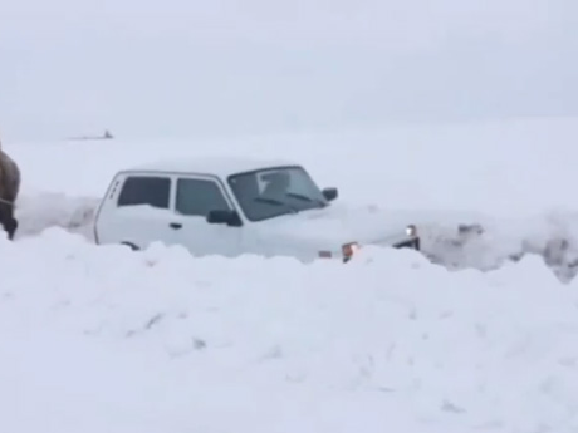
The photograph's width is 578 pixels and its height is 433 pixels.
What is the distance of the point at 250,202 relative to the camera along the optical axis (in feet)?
31.9

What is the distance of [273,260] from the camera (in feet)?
25.2

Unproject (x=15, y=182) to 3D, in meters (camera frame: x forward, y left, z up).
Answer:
(14.30, 4.40, 0.55)

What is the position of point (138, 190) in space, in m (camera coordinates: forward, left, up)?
(10.60, 1.79, 0.31)

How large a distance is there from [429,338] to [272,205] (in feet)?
13.9

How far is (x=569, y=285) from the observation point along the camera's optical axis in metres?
6.36

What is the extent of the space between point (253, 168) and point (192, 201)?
786 millimetres

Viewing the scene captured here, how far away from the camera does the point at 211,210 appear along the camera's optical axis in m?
9.68

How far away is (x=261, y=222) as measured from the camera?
9.41 m

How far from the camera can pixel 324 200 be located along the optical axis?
10548 mm

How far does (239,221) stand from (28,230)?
10143 millimetres

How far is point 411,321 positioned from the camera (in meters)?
6.08

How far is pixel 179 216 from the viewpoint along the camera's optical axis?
10031mm

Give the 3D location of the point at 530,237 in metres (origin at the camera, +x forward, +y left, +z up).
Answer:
(13.43, -3.60, -0.32)

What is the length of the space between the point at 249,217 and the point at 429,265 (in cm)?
291

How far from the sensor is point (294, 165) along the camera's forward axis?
10780 mm
